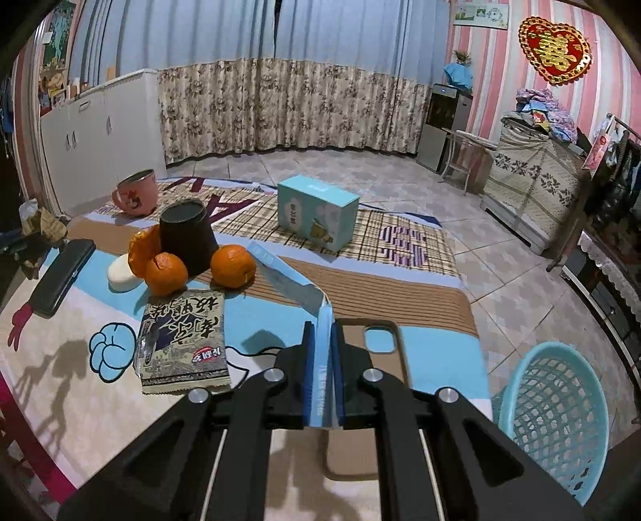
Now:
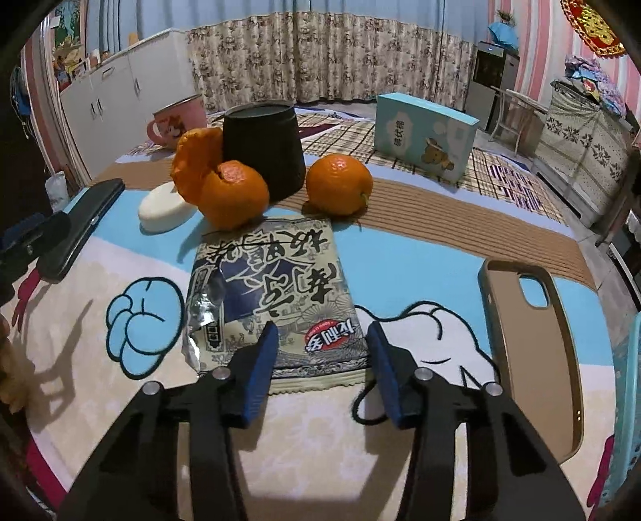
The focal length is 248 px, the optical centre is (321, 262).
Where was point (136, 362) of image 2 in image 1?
[108, 373]
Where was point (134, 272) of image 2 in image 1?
[105, 318]
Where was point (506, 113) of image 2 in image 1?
[457, 153]
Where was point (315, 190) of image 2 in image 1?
[216, 271]
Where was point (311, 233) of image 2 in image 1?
[210, 299]
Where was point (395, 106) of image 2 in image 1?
[289, 192]
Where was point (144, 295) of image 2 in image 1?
[113, 334]
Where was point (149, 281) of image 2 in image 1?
[116, 325]
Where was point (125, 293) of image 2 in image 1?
[101, 332]
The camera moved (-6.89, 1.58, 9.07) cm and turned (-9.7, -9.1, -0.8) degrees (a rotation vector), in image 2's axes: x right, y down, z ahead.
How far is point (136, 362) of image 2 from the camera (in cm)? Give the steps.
Same point in image 1: (108, 373)
Lens distortion: too large to triangulate
Estimated depth ≈ 10.3 cm
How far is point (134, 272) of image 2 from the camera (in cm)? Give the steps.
Same point in image 1: (105, 318)
Lens distortion: too large to triangulate
Estimated depth ≈ 14.6 cm
